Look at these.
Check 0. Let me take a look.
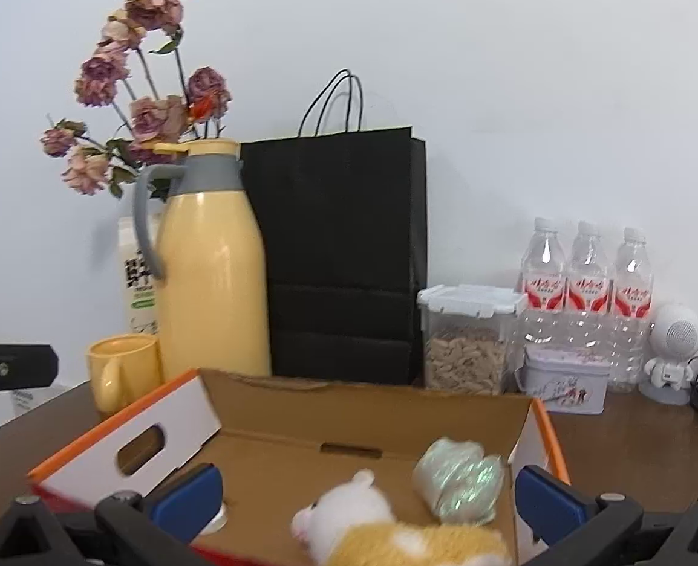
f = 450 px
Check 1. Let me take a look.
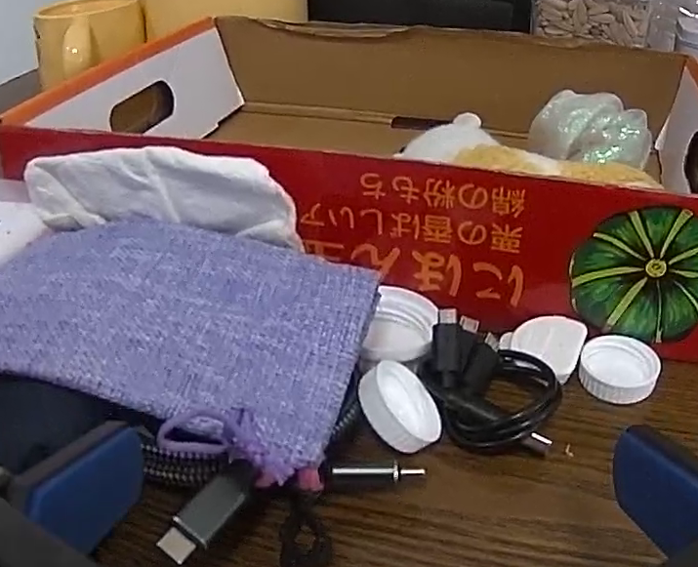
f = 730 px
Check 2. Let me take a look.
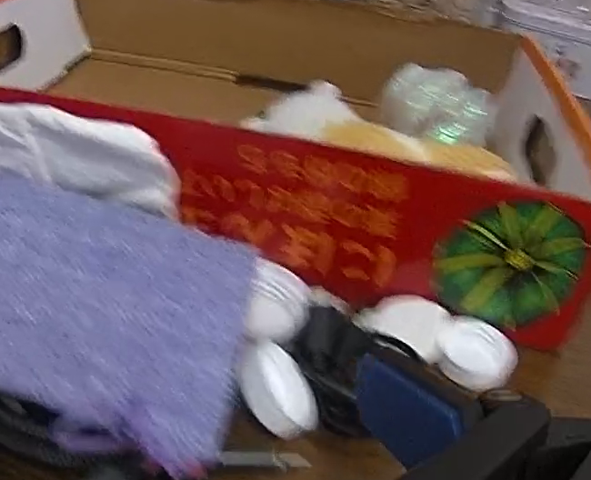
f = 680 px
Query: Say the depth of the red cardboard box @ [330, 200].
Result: 0.242 meters.
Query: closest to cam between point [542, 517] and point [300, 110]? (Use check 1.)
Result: Point [542, 517].
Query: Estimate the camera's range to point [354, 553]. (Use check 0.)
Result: 0.195 meters.
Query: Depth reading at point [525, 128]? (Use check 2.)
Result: 0.370 meters.
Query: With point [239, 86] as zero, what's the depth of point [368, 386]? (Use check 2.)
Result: -0.320 meters.
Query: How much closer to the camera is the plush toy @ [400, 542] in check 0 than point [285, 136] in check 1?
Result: 0.273 meters.
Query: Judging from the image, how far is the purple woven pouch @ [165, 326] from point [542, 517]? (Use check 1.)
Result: 0.124 meters.
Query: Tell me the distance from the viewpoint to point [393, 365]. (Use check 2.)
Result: 0.125 meters.
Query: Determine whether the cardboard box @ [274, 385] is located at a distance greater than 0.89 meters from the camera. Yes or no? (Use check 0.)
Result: No.
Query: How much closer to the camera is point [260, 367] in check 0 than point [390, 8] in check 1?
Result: 0.090 meters.
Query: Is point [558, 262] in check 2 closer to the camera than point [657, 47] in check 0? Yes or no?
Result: Yes.
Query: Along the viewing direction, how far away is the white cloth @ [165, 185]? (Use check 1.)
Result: 0.257 meters.
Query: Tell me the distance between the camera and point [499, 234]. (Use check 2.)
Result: 0.239 meters.
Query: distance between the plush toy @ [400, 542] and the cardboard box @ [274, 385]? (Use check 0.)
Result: 0.235 meters.
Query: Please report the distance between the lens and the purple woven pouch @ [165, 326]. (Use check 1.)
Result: 0.207 meters.
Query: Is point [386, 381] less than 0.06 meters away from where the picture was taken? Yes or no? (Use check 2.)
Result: No.
